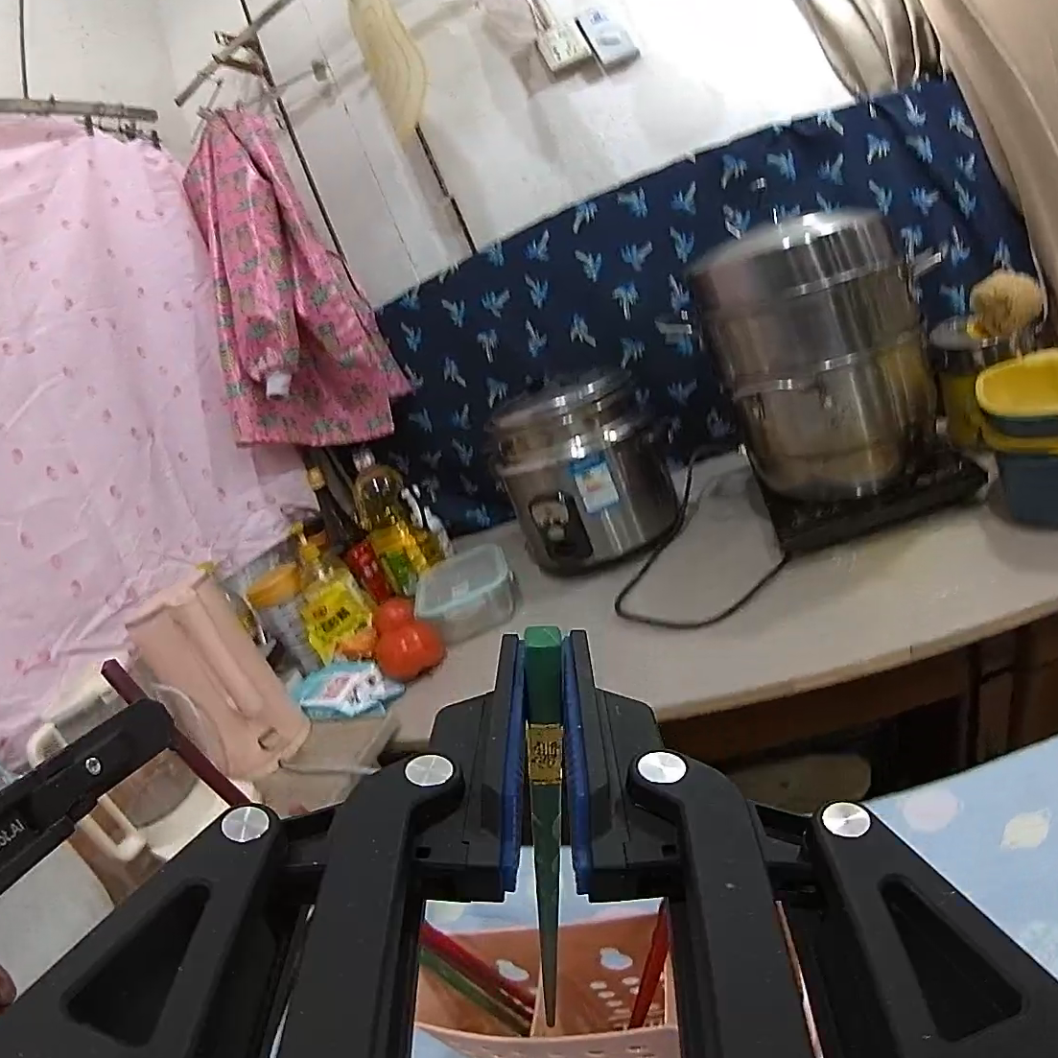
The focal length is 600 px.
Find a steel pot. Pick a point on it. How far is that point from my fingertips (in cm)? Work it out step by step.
Where the fingertips would meet: pixel (551, 671), depth ≈ 12.9 cm
Steel pot: pixel (576, 454), depth ≈ 79.4 cm
Ahead = object depth - fingertip depth = 79.4 - 12.9 = 66.5 cm
Right of the fingertips ≈ 4.0 cm
Down from the fingertips ≈ -10.8 cm
Total distance = √(ahead² + right² + down²) = √(66.5² + 4.0² + (-10.8)²) = 67.5 cm
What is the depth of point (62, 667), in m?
0.588
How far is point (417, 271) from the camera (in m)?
1.139
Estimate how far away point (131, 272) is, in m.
0.839
